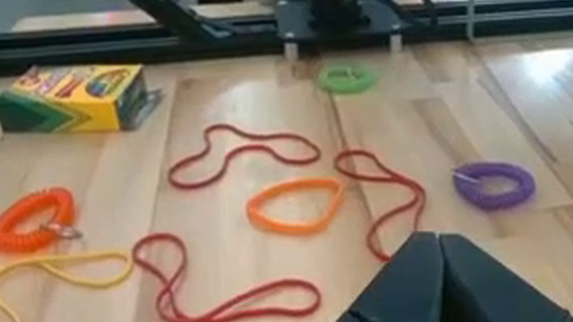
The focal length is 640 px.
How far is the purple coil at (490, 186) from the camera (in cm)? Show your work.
Actual span ≈ 5.4 cm
Edges: (455, 186), (534, 186)
Apparent span = 534 - 455 = 79 px
Distance from the camera = focal length × actual span / apparent span = 640 × 5.4 / 79 = 43.7 cm
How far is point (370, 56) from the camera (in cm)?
64.7
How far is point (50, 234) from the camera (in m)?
0.39
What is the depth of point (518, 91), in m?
0.58
